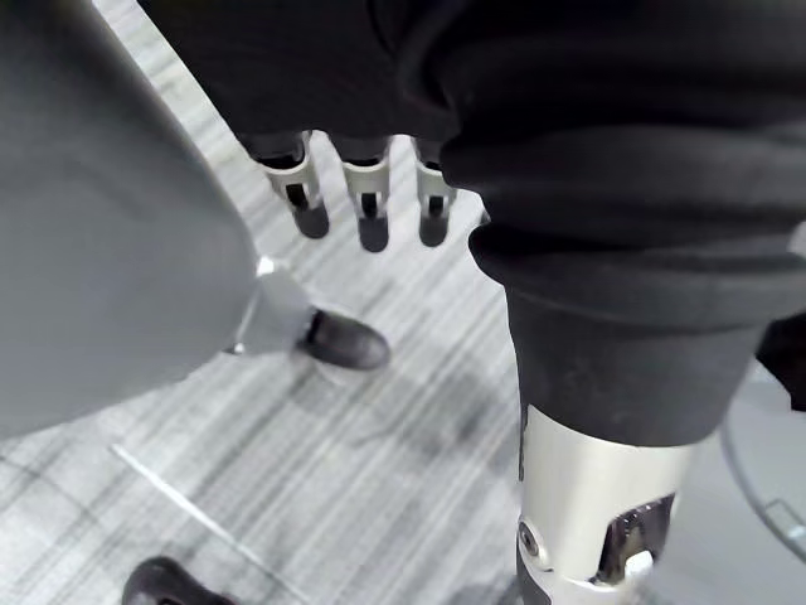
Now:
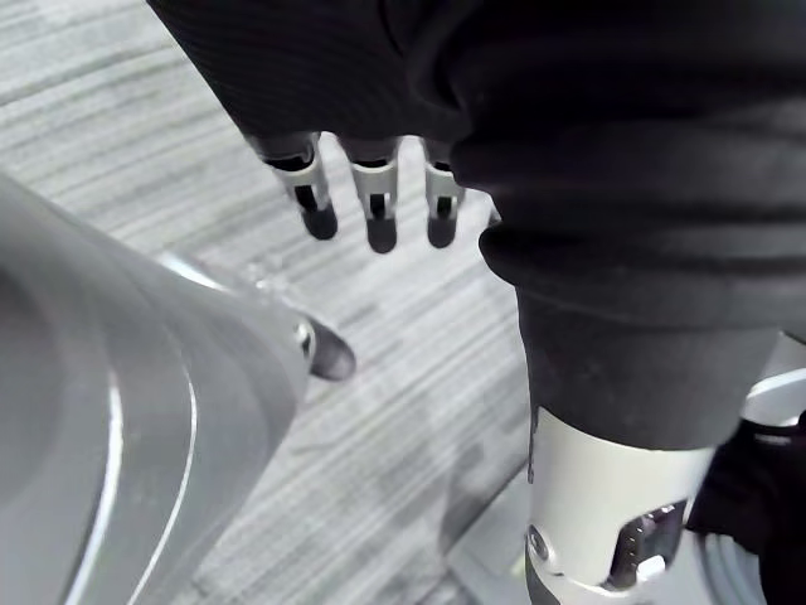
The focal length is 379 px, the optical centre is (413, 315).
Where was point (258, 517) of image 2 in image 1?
[338, 515]
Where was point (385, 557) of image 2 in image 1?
[474, 528]
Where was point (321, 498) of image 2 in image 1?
[393, 484]
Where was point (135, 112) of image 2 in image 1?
hidden
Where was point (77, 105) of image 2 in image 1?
hidden
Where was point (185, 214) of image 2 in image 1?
hidden
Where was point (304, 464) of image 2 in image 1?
[367, 455]
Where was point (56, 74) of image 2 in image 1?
hidden
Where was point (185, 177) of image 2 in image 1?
hidden
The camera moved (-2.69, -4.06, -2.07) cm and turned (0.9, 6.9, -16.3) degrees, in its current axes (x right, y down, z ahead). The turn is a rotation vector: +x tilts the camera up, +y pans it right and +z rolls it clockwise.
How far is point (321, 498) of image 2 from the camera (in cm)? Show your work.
Same point in image 1: (393, 484)
Lens distortion: small
Without the rotation = (393, 484) rotated by (-0.9, -6.9, 16.3) degrees = (298, 475)
Shift in x = 298 - 321 = -23 px
Pixels from centre = 298 - 413 = -115 px
Depth = (focal length * move right - pixels from centre * move ahead) / shift = (379 * (-2.69) - (-115) * (-2.07)) / (-23) = (-1019.51 - 238.05) / (-23) = -1257.56 / (-23) = 54.7 cm
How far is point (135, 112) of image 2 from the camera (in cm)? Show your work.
Same point in image 1: hidden, so can't triangulate
Estimated depth ≈ 48.5 cm
